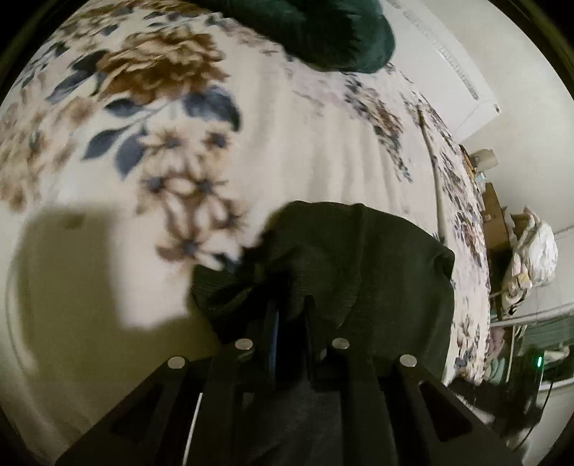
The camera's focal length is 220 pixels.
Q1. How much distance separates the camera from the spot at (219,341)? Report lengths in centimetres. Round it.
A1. 12 centimetres from the camera.

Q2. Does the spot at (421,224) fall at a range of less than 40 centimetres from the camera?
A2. yes

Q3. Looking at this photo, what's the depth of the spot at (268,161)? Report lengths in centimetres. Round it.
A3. It's about 16 centimetres away.

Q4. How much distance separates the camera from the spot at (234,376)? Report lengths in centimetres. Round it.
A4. Looks like 6 centimetres.

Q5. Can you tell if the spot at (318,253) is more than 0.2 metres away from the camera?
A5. no

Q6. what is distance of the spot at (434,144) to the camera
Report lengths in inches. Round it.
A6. Roughly 21 inches from the viewpoint.

